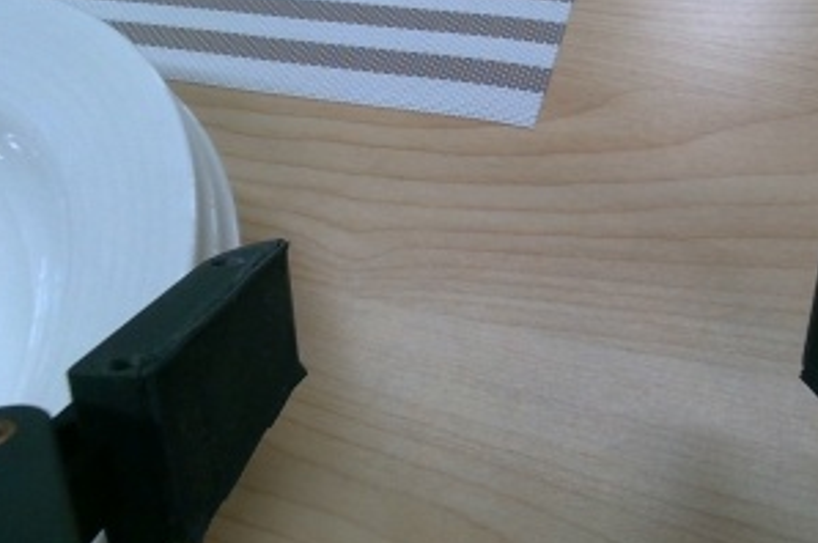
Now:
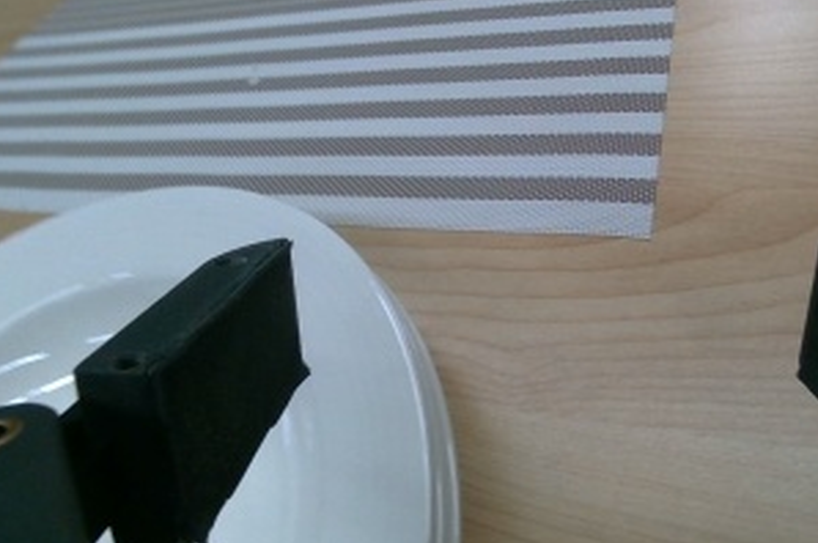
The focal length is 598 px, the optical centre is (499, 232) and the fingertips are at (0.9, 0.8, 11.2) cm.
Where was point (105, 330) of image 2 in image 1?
out of view
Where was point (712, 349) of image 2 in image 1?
[580, 248]
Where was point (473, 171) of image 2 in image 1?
[350, 39]
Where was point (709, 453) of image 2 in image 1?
[556, 356]
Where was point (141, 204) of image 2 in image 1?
out of view
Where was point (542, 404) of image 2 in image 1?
[380, 291]
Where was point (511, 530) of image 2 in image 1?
[319, 425]
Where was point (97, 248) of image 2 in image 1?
out of view
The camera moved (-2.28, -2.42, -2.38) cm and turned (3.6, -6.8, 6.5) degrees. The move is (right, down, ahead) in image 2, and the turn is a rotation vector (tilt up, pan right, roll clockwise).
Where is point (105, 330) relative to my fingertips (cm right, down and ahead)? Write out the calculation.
In image 1: out of view, so can't triangulate
Depth by eye ~ 18.8 cm
Right of the camera = (x - centre x) * depth / focal length = (105 - 499) * 18.8 / 598 = -12.4 cm
Down from the camera = (y - centre y) * depth / focal length = (330 - 232) * 18.8 / 598 = 3.1 cm
Offset = (right, down, depth) - fingertips = (-12.4, 3.1, 18.8) - (0.9, 0.8, 11.2) = (-13.3, 2.3, 7.6) cm
Would closing now pinch that exact spot? no
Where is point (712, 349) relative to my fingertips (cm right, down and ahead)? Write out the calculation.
In image 1: (580, 248)
Lens distortion: small
Without the rotation = (580, 248) rotated by (-3.6, 6.8, -6.5) degrees = (658, 273)
Disparity in y = 273 - 349 = -76 px
Pixels from centre = 273 - 232 = 41 px
Depth = (focal length * move down - pixels from centre * move ahead) / disparity = (598 * (-2.42) - 41 * (-2.38)) / (-76) = (-1447.16 - (-97.58)) / (-76) = -1349.58 / (-76) = 17.8 cm
Right of the camera = (x - centre x) * depth / focal length = (712 - 499) * 17.8 / 598 = 6.3 cm
Down from the camera = (y - centre y) * depth / focal length = (349 - 232) * 17.8 / 598 = 3.5 cm
Offset = (right, down, depth) - fingertips = (6.3, 3.5, 17.8) - (0.9, 0.8, 11.2) = (5.4, 2.7, 6.6) cm
Would closing now pinch that exact spot? no
